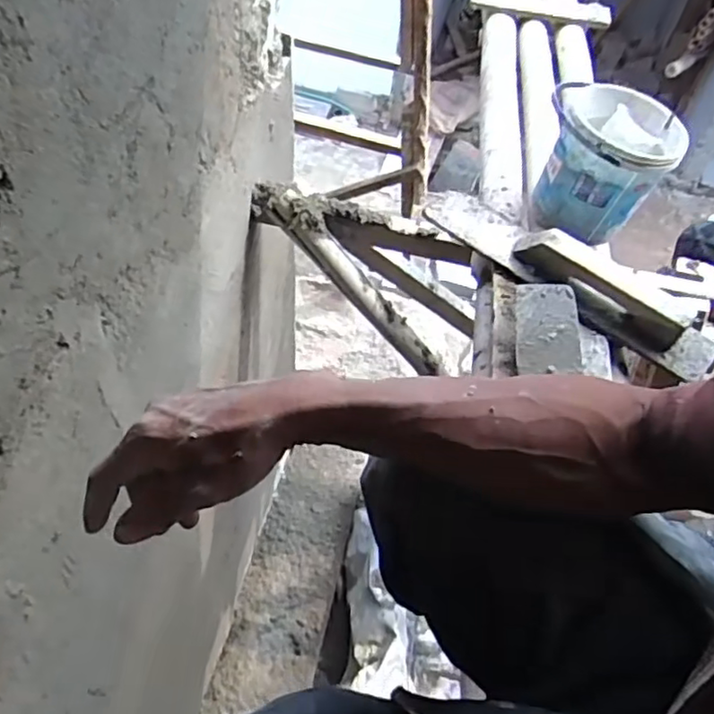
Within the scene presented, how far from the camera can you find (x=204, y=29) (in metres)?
0.82

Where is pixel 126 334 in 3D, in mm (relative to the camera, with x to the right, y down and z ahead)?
(-303, -30, 834)

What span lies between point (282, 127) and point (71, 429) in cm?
80.8

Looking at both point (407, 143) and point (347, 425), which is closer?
point (347, 425)

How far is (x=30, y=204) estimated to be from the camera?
0.57 metres

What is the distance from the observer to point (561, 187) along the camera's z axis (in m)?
1.05

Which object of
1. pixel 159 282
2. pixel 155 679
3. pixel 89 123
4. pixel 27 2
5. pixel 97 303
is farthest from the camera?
pixel 155 679

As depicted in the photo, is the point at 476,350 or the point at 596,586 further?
the point at 476,350

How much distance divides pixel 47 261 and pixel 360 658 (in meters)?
1.83

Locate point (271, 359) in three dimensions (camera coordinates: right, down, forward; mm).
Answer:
(-226, 6, 1673)

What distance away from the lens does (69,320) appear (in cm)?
69.5

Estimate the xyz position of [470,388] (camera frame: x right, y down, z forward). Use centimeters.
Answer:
(7.0, 2.0, 39.3)

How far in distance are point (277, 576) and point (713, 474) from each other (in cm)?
217.1

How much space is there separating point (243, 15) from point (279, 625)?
6.455ft

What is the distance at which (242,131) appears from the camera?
108.0 centimetres

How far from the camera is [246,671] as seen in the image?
2.15 metres

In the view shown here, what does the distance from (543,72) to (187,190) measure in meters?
1.31

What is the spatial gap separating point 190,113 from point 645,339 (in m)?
0.71

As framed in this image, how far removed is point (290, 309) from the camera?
1743mm

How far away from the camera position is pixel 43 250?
2.008 feet

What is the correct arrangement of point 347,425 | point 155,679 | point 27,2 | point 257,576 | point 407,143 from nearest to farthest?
point 347,425, point 27,2, point 155,679, point 257,576, point 407,143

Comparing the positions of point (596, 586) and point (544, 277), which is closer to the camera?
point (596, 586)

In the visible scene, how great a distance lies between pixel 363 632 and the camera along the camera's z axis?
211.1 centimetres
